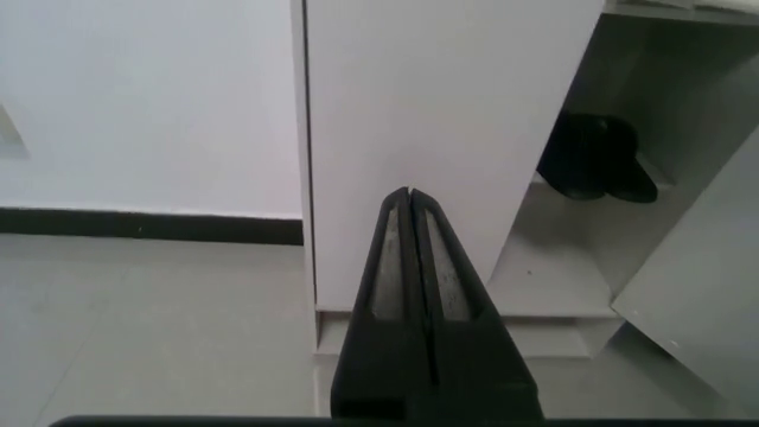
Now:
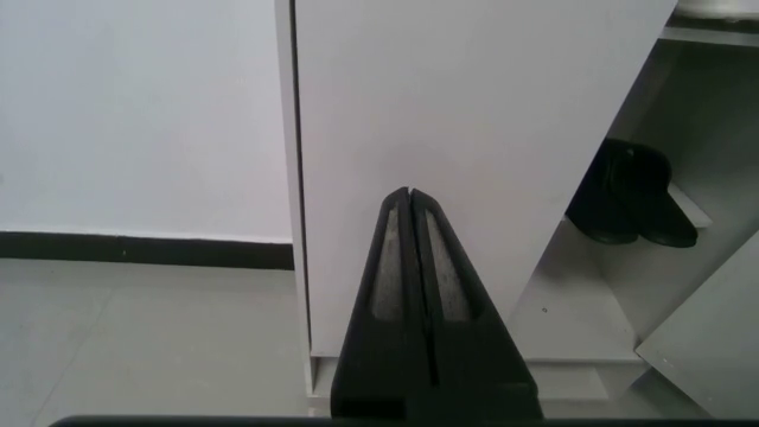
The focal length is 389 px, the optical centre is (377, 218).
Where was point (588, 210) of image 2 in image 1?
[563, 172]
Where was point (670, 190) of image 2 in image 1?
[638, 157]
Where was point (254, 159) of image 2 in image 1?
[262, 137]
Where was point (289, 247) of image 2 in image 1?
[299, 223]
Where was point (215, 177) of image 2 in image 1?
[226, 155]
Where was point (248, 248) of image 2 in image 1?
[256, 223]
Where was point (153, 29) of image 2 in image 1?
[172, 16]
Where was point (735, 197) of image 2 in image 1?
[691, 160]
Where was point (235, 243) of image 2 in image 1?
[244, 219]
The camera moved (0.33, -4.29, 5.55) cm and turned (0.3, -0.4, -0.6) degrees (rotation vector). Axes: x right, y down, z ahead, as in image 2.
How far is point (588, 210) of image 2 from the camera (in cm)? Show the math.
In image 1: (563, 172)
Lens distortion: small
With the camera's turn undone = (563, 172) rotated by (-0.3, 0.4, 0.6) degrees = (567, 176)
Disparity in y = 176 - 210 = -34 px
Pixels from centre = 176 - 218 = -42 px
Depth = (focal length * move down - pixels from centre * move ahead) / disparity = (389 * (-4.29) - (-42) * 5.55) / (-34) = (-1668.81 - (-233.1)) / (-34) = -1435.71 / (-34) = 42.2 cm
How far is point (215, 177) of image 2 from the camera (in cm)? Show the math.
In image 1: (226, 155)
Lens distortion: small
With the camera's turn undone = (226, 155) rotated by (-0.3, 0.4, 0.6) degrees = (230, 156)
Disparity in y = 156 - 177 = -21 px
Pixels from centre = 156 - 218 = -62 px
Depth = (focal length * move down - pixels from centre * move ahead) / disparity = (389 * (-4.29) - (-62) * 5.55) / (-21) = (-1668.81 - (-344.1)) / (-21) = -1324.71 / (-21) = 63.1 cm
